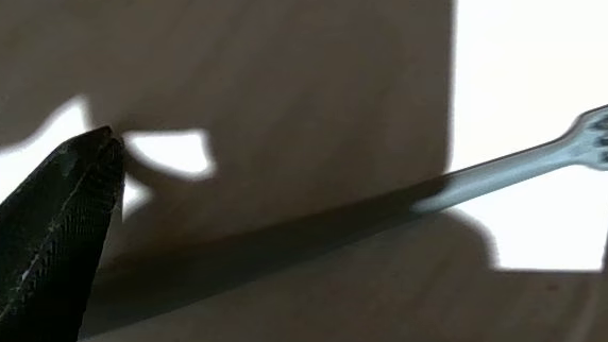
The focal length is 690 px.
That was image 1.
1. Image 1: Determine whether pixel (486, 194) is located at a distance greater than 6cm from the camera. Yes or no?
Yes
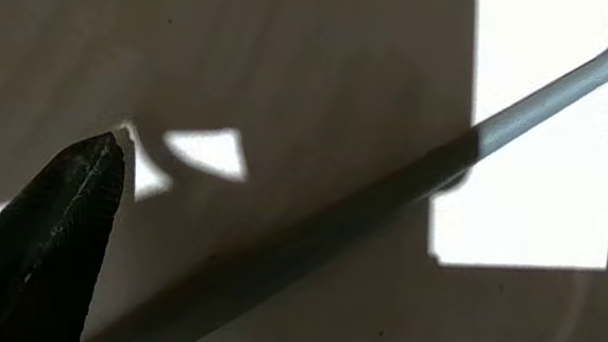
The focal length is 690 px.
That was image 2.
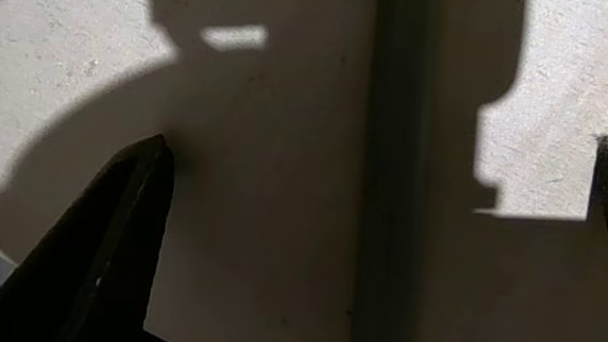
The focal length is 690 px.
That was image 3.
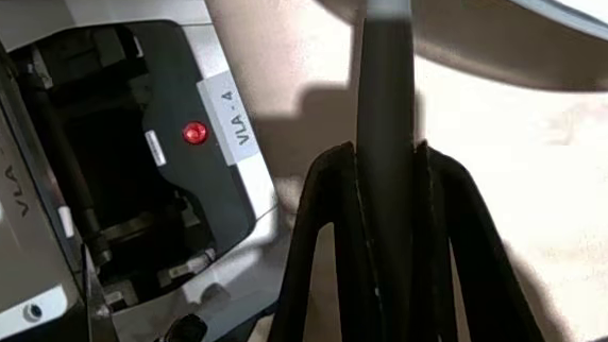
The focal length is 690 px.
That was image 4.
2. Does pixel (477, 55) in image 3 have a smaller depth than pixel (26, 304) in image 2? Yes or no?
No
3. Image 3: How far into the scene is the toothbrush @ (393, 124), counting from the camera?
Roughly 12.0cm
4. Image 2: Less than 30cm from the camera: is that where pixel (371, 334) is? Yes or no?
Yes
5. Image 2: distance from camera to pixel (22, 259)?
Roughly 8.8cm
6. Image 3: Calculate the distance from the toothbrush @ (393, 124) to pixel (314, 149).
Roughly 1.5cm
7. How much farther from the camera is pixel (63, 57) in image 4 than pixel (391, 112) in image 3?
77.2cm
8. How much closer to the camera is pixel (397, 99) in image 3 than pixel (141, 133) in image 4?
77.6cm
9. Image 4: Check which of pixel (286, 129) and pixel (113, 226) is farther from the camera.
Pixel (113, 226)
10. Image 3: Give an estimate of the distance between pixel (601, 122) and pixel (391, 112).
Roughly 3.7cm
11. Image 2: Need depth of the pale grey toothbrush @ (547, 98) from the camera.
Roughly 12.9cm
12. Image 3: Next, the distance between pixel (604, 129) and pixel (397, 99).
Roughly 3.7cm
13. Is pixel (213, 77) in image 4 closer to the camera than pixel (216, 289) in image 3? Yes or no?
No
